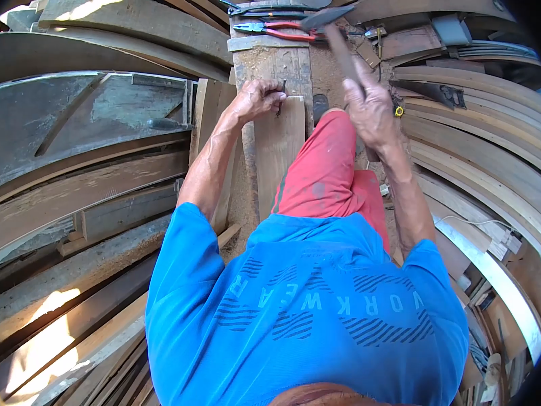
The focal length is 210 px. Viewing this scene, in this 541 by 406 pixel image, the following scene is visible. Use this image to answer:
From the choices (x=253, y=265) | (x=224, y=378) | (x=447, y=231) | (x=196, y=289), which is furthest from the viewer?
(x=447, y=231)

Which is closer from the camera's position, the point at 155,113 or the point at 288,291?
the point at 288,291

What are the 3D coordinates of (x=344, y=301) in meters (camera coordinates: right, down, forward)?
(0.098, 0.126, 0.237)

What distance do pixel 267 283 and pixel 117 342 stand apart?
697 millimetres

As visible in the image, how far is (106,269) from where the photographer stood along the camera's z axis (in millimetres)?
481

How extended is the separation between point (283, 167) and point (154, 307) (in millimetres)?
419

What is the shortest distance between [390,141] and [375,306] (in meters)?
0.231

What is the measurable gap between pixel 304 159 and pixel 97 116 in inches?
20.01

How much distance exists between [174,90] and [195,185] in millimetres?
389

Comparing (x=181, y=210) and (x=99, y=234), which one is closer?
(x=181, y=210)

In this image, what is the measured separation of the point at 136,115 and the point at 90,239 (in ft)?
1.295

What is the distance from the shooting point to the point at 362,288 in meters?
0.252

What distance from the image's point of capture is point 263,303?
236 millimetres

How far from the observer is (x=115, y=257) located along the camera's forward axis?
0.506 meters

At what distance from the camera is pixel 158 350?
150 millimetres

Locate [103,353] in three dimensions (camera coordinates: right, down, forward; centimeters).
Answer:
(-57.3, 53.2, 39.9)

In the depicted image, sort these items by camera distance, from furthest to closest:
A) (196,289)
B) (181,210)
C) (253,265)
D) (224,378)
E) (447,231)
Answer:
(447,231) → (181,210) → (253,265) → (196,289) → (224,378)

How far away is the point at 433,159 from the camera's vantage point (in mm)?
942

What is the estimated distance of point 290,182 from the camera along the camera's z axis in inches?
19.23

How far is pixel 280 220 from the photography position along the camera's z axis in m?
0.460

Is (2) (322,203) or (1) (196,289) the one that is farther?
(2) (322,203)

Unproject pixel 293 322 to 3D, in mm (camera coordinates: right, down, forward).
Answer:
(28, 135, 207)

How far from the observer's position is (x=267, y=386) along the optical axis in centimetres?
13.5
